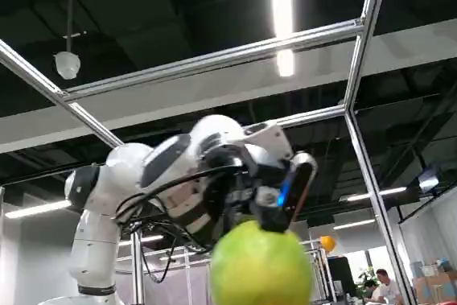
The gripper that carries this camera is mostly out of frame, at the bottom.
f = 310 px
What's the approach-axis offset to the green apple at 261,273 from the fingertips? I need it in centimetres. Still 6.9 cm.
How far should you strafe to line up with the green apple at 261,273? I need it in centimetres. Approximately 1.1 cm right.
